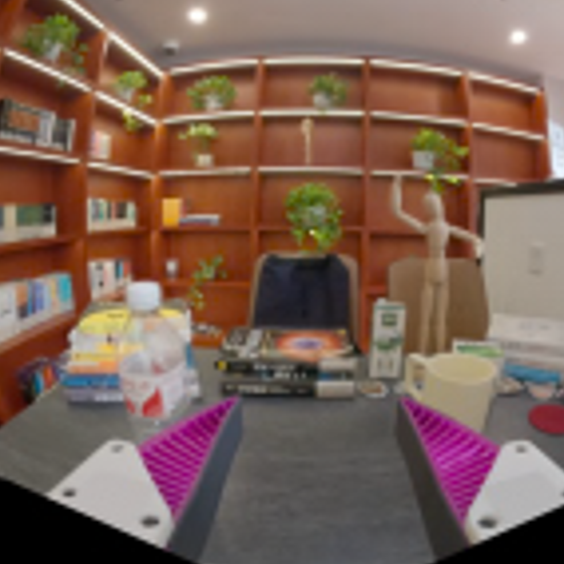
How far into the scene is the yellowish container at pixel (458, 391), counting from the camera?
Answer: Its depth is about 0.326 metres.
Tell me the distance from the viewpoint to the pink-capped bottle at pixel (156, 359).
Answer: About 0.281 metres from the camera.
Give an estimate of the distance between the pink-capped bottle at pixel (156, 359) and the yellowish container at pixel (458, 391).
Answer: Estimated: 0.303 metres.
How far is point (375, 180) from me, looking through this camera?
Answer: It's about 2.423 metres away.
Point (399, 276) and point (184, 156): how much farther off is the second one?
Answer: My estimate is 1.500 metres.
